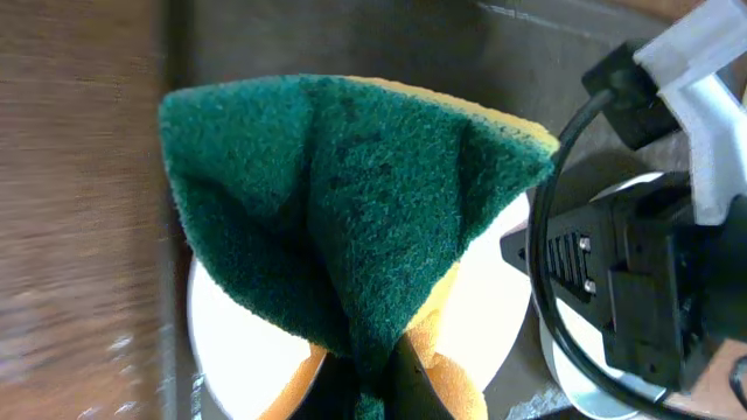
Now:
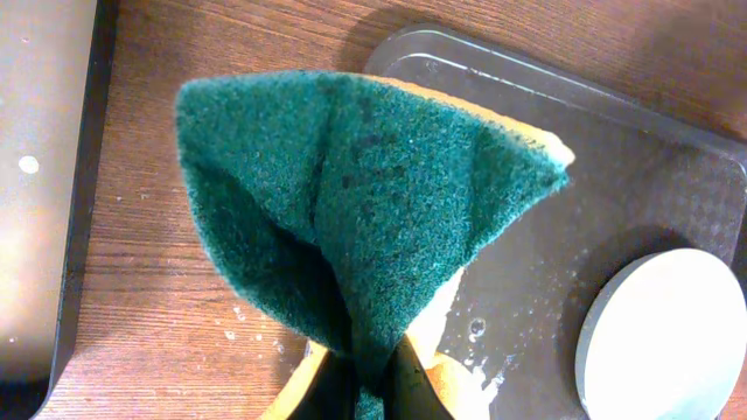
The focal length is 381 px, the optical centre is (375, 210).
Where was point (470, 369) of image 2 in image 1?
hidden
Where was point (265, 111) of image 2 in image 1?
moved
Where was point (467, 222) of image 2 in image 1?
moved
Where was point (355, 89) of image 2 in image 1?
moved
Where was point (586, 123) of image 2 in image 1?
[513, 31]
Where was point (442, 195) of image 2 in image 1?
moved
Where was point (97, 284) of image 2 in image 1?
out of view
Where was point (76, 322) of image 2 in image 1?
out of view
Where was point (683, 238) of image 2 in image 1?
[640, 160]
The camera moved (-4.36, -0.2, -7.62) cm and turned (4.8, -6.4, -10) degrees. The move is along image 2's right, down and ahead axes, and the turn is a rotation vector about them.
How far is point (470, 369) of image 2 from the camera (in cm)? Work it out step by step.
In image 1: hidden, so can't triangulate
Estimated depth ~ 29.3 cm
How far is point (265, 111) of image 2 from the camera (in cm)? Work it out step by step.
In image 1: it moved, so can't triangulate
Estimated depth ~ 7.7 cm
